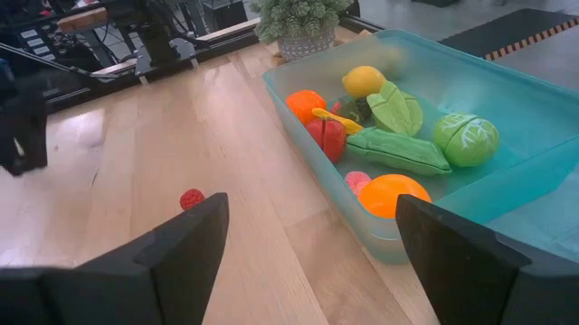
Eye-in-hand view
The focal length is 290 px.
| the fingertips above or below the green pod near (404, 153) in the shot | Below. |
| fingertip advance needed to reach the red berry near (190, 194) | 6.4 in. |
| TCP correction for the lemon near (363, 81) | 3.2 in to the right, then 0.8 in up. |
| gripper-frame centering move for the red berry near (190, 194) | 4.3 in to the left, then 3.1 in down. |
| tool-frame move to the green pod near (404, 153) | 3.7 in to the right, then 1.2 in down, then 6.1 in forward. |
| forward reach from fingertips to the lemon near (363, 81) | 10.7 in. |
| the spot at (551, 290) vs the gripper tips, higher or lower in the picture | Lower. |
